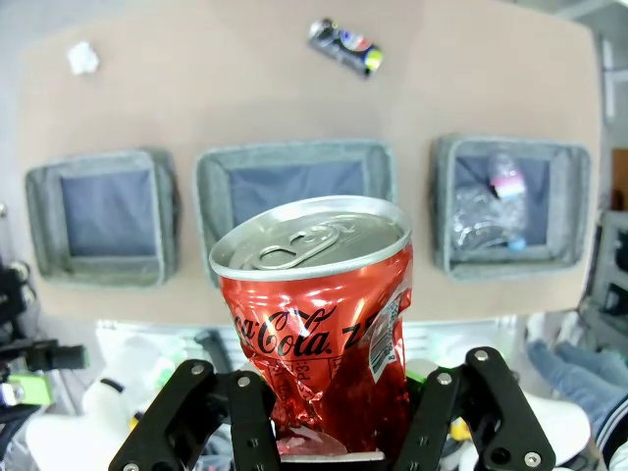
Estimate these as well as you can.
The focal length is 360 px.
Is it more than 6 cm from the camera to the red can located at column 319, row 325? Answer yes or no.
yes
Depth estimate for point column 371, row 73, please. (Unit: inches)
19.2 in
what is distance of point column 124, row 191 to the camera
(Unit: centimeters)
57.3 cm
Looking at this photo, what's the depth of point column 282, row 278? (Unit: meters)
0.097 m
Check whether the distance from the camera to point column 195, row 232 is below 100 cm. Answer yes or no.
yes
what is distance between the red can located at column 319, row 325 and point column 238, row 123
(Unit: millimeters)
516 mm
